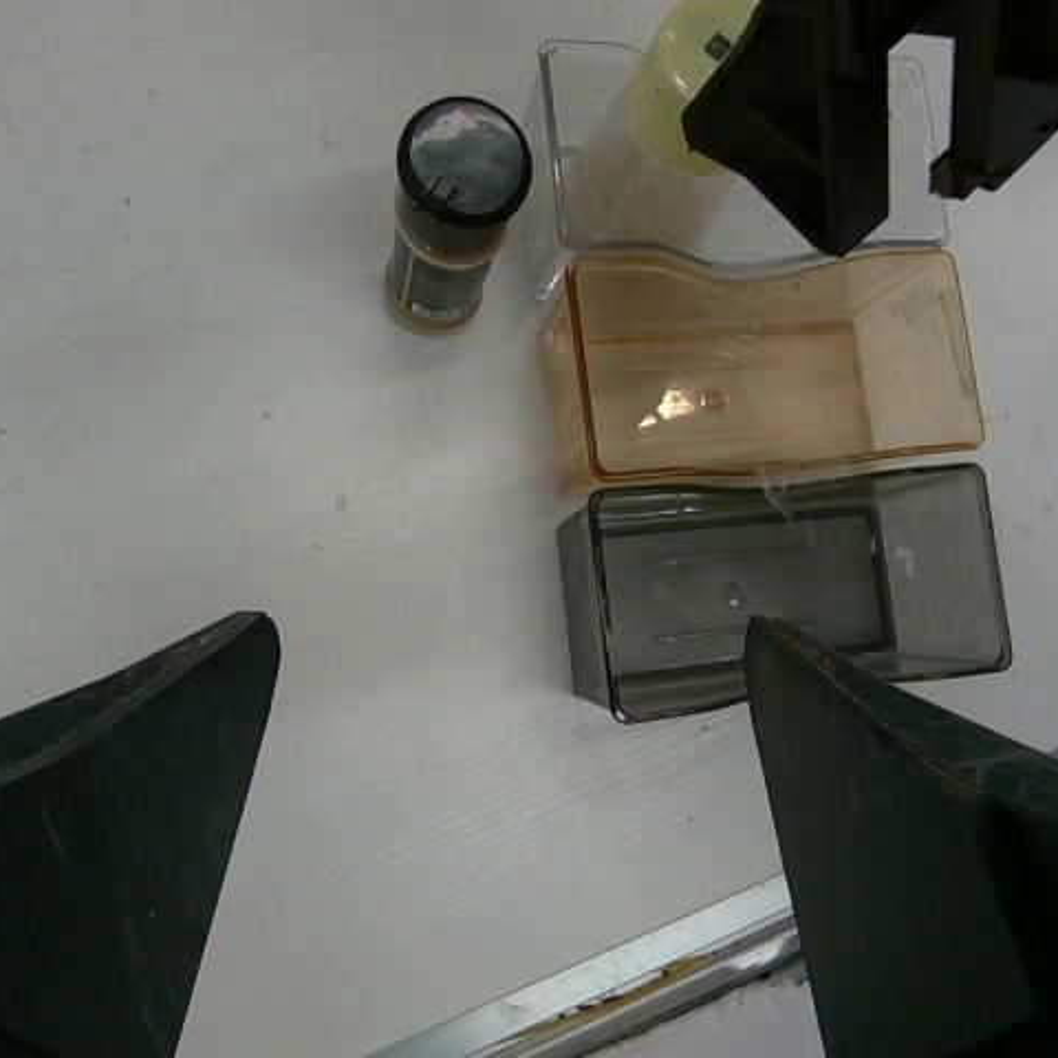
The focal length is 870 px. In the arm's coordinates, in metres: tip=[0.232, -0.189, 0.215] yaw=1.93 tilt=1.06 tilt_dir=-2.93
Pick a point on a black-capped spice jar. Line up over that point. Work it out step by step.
Black-capped spice jar: pixel (461, 153)
Spot straight below the gripper: (399, 659)
Offset right in the image ≈ 0.005 m
Offset up in the image ≈ 0.147 m
Image right, in the arm's axes = (cos(yaw), sin(yaw)) = (cos(1.93), sin(1.93)) = (-0.352, 0.936)
Image up, in the arm's axes = (-sin(yaw), cos(yaw)) = (-0.936, -0.352)
Move = offset right · image right + offset up · image up = 0.005 · (-0.352, 0.936) + 0.147 · (-0.936, -0.352) = (-0.139, -0.047) m
Target = tip + move = (0.232, -0.189) + (-0.139, -0.047) = (0.093, -0.236) m
Distance to move = √((-0.139)² + (-0.047)²) = 0.147 m
Lined up to begin with (within 0.02 m)? 0.147 ≥ 0.02, so no
